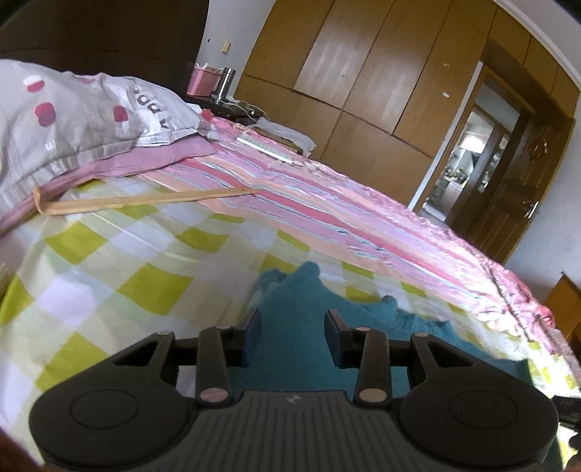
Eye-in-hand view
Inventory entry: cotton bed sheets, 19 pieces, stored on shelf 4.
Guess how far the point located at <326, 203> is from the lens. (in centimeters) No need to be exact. 66
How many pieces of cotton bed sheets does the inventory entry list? 19 pieces
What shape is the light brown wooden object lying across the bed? It is long, thin and nearly straight, like a stick.
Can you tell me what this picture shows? It shows a bedroom with a bed covered in patterned bedding, a dark teal cloth in front, wooden wardrobe doors and an open doorway behind, and a black gripper at the bottom edge.
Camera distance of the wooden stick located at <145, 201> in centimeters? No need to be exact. 34
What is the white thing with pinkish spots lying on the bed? A pillow
